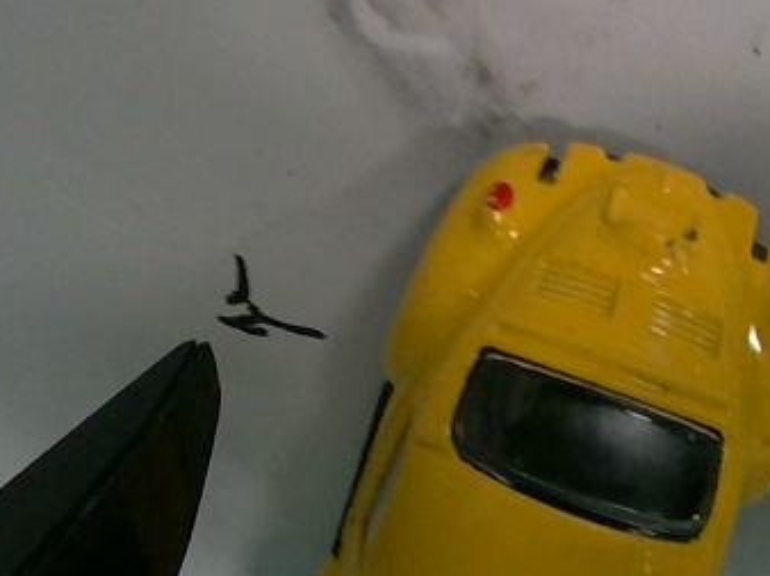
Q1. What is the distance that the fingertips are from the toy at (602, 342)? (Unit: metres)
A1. Measured at the fingertips, my distance to the toy at (602, 342) is 0.015 metres.

